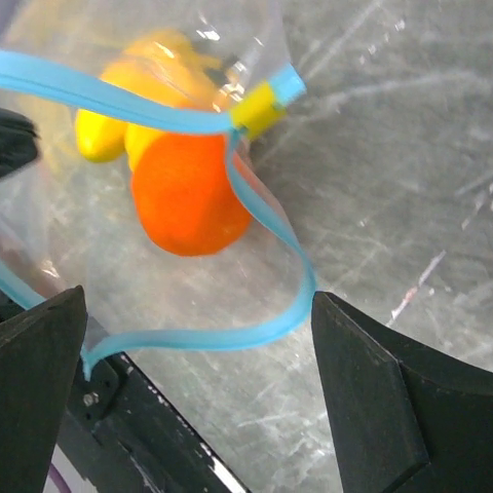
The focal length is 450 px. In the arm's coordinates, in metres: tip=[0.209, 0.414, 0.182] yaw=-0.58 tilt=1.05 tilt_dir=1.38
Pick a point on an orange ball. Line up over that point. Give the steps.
Orange ball: pixel (194, 218)
Where the gripper would land: (352, 286)
Error right in the image ~ -0.052 m
Error up in the image ~ 0.038 m
Image right, in the arm's axes = (cos(yaw), sin(yaw)) = (cos(-0.58), sin(-0.58)) = (0.836, -0.548)
Image up, in the arm's axes = (-sin(yaw), cos(yaw)) = (0.548, 0.836)
Move = error right * image right + error up * image up = -0.052 * (0.836, -0.548) + 0.038 * (0.548, 0.836) = (-0.023, 0.060) m
Target = tip + move = (0.209, 0.414) + (-0.023, 0.060) = (0.186, 0.474) m
Length of the move = sqrt((-0.023)**2 + 0.060**2) = 0.064 m
Lined up before the move (within 0.02 m)? 0.064 >= 0.02, so no
